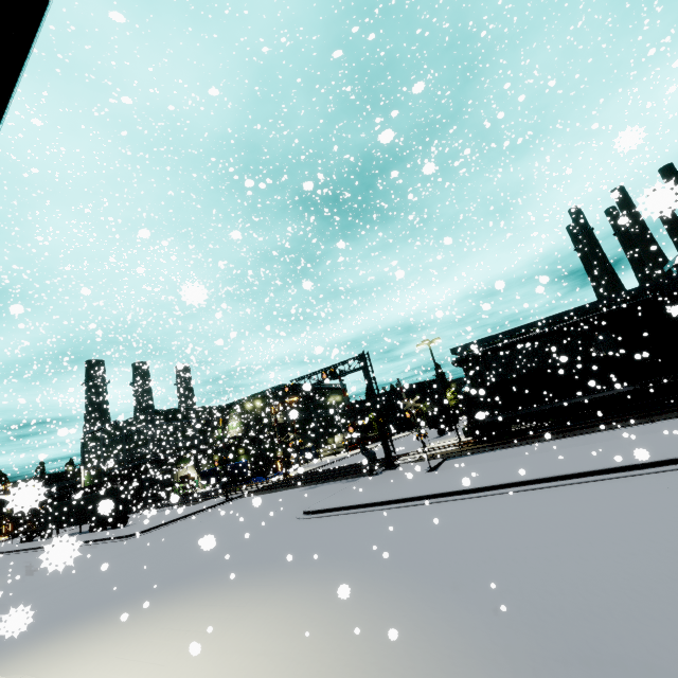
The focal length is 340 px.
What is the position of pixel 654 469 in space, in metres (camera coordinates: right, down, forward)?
(10.06, 4.18, 10.82)

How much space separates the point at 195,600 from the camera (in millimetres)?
9727

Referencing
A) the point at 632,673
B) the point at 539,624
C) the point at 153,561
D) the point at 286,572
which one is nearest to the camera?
the point at 632,673

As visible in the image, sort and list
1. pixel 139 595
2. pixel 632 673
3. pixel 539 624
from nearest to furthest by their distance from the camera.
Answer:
pixel 632 673
pixel 539 624
pixel 139 595

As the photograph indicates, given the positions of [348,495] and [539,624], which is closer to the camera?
[539,624]

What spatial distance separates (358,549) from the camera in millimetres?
10516

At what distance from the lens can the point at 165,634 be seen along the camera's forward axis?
26.5 feet

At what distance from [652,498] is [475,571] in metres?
5.50

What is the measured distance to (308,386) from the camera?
6086mm

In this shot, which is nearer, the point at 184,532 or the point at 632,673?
the point at 632,673

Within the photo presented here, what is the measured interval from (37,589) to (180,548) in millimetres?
6398

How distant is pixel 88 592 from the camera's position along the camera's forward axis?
522 inches

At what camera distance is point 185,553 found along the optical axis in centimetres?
1572

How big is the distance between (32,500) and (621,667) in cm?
640

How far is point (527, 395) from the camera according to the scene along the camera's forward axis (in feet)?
85.6

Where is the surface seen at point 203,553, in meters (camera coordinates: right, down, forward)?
(-5.93, 9.42, 14.88)

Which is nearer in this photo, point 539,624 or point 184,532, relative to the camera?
point 539,624

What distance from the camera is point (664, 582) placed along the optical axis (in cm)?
547

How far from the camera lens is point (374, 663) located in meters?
5.25

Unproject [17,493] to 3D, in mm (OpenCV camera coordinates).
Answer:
(-1752, 840, 1848)

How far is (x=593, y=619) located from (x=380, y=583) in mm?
4286

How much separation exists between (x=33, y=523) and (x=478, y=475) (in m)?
101

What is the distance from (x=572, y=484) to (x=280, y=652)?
1059cm
